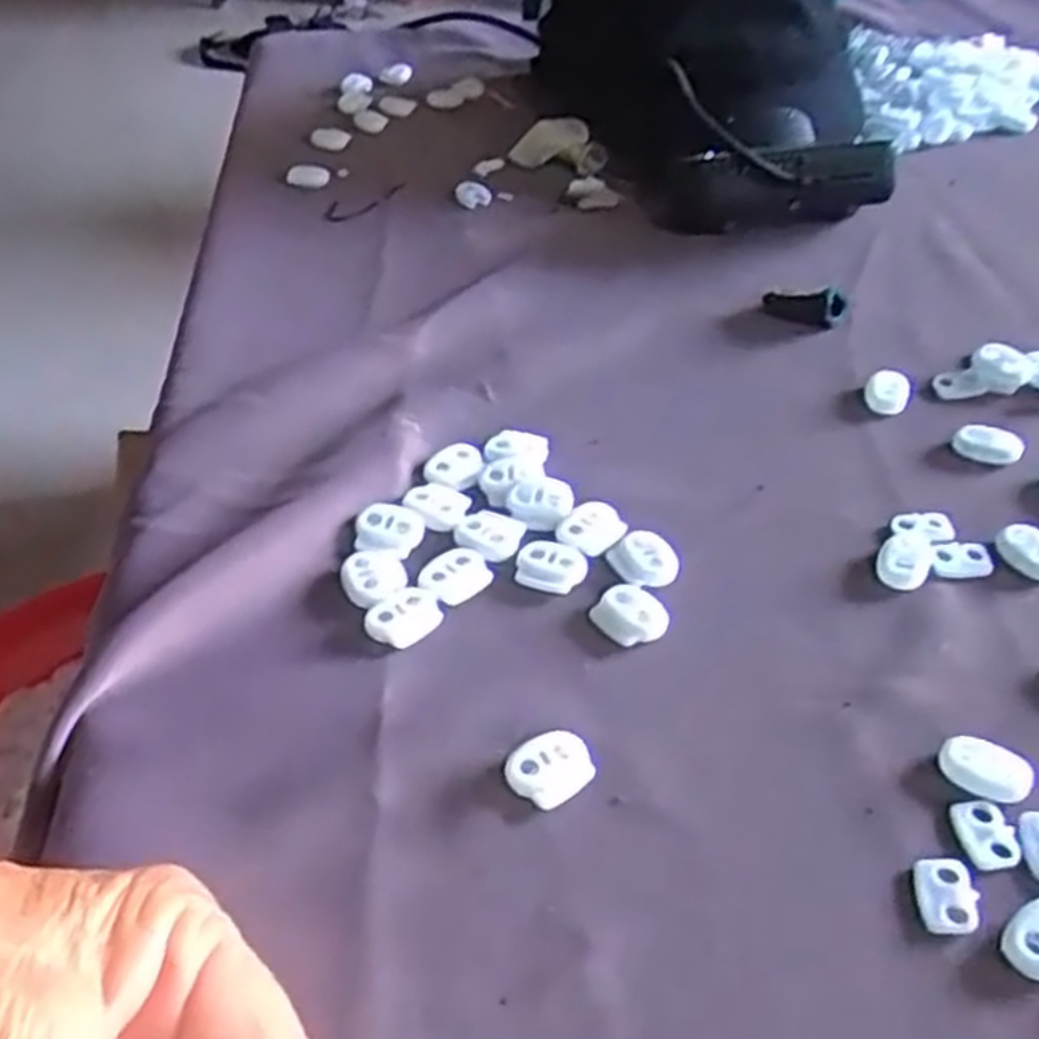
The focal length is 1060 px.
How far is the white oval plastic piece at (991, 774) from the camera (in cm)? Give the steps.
Endpoints: (938, 751), (1032, 788)
Actual size ~ 2.6 cm
Size in the image = sqrt((1032 - 938)**2 + (788 - 751)**2) = 101 px
Distance = focal length * actual size / size in the image = 1060 * 2.6 / 101 = 27.3 cm
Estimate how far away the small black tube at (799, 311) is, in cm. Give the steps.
Endpoints: (762, 308), (847, 308)
Actual size ~ 3.6 cm
Size in the image = 847 - 762 = 85 px
Distance = focal length * actual size / size in the image = 1060 * 3.6 / 85 = 44.9 cm
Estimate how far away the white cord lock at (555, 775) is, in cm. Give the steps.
Endpoints: (513, 792), (586, 745)
Actual size ~ 2.3 cm
Size in the image = sqrt((586 - 513)**2 + (792 - 745)**2) = 87 px
Distance = focal length * actual size / size in the image = 1060 * 2.3 / 87 = 28.0 cm
